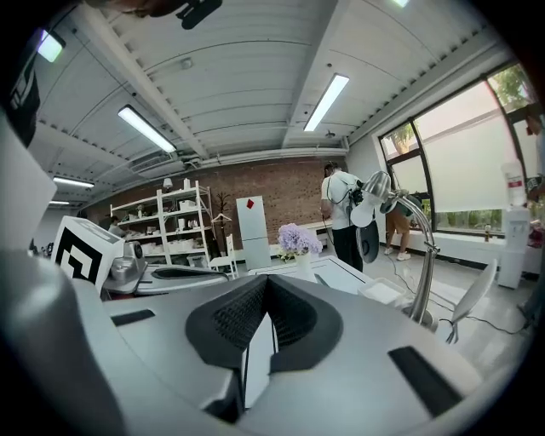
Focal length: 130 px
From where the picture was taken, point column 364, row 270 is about 1.77m away.
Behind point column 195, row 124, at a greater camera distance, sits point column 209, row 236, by 0.97m.
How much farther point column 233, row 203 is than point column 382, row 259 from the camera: 1.16m.
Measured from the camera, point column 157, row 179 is 2.78m away.
